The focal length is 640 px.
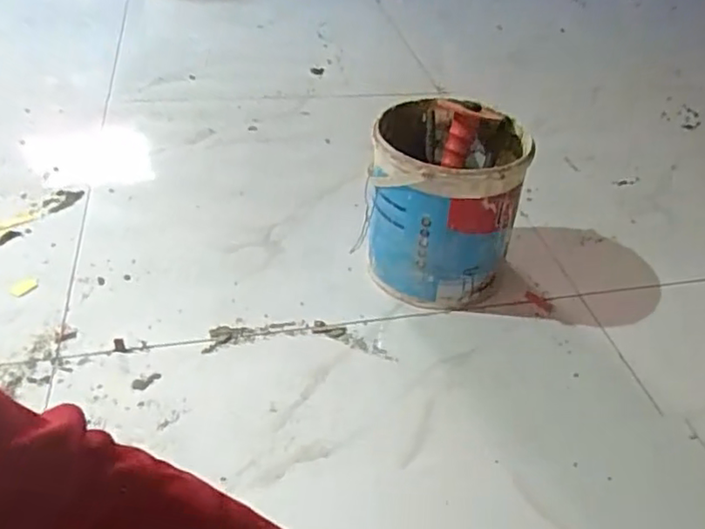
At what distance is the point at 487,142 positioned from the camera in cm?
75.2

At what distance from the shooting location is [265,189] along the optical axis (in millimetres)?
961

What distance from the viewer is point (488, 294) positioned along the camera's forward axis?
762 mm

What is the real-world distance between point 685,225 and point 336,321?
1.916ft

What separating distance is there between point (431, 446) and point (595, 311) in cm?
31.2

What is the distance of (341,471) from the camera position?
0.587 metres

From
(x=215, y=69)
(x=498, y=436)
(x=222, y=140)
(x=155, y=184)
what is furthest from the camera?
(x=215, y=69)

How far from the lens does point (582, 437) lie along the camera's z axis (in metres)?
0.603

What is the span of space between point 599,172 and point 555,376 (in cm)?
47.3

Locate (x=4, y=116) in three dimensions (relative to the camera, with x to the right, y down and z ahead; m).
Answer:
(-0.551, -0.236, 1.086)

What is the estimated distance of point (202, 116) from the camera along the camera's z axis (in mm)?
1112

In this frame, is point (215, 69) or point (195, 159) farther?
point (215, 69)

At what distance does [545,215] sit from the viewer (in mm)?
929

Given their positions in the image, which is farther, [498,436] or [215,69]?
[215,69]

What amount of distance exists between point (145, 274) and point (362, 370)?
0.963 feet

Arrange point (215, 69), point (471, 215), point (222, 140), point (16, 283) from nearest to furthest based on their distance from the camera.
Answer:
point (471, 215), point (16, 283), point (222, 140), point (215, 69)

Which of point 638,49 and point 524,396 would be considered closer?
point 524,396

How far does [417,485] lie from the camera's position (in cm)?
56.5

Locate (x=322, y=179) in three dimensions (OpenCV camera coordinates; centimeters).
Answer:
(-4.3, -13.0, 98.0)

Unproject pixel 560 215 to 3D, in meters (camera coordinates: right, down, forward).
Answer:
(0.314, -0.073, 0.932)

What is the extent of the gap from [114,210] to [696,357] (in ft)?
2.496

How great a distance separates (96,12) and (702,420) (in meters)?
1.453

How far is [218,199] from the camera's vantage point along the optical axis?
943 mm
